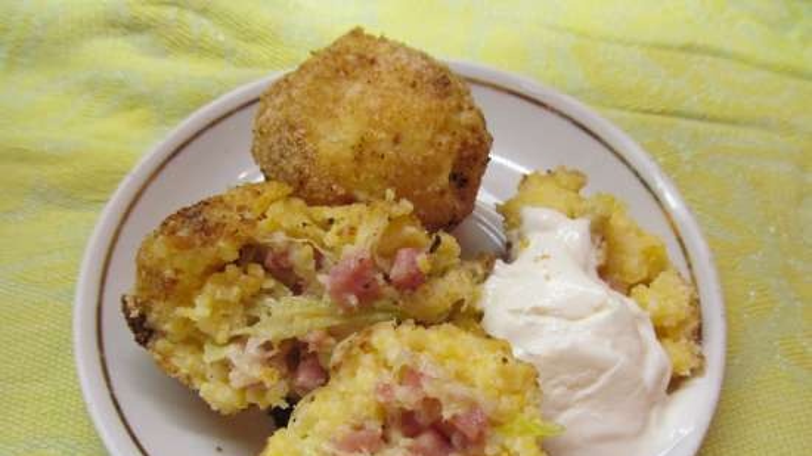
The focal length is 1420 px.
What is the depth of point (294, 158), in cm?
35.1
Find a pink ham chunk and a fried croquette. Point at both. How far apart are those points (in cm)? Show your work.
Pink ham chunk: at (353, 281), depth ~ 32.9 cm
Fried croquette: at (282, 288), depth ~ 33.6 cm
Offset across the image ~ 1.7 cm
Depth offset = 33.6 - 32.9 = 0.7 cm
Distance = sqrt(offset across the image**2 + depth offset**2) = sqrt(1.7**2 + 0.7**2) = 1.8 cm
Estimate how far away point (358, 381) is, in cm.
31.3
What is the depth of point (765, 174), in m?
0.428
